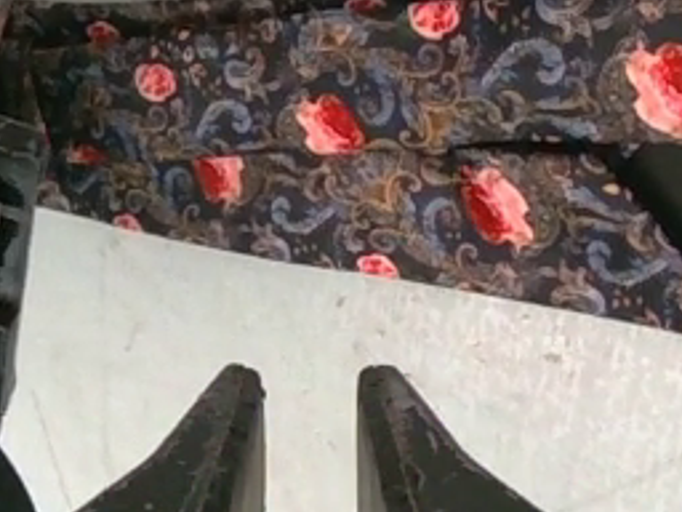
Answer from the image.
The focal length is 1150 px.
further back: the point at (x=651, y=148) or the point at (x=3, y=492): point at (x=651, y=148)
further back: the point at (x=145, y=153) or the point at (x=360, y=89): point at (x=145, y=153)
further back: the point at (x=344, y=417) or the point at (x=411, y=252): point at (x=344, y=417)
real distance the point at (x=360, y=89) to the point at (x=411, y=252) (cm): 4.1
sensor-to-point at (x=398, y=361) distance (cm): 30.0
the point at (x=344, y=417) ↔ the point at (x=398, y=361) distance (cm): 2.9
the point at (x=145, y=153) / the point at (x=3, y=492) distance (cm): 16.1
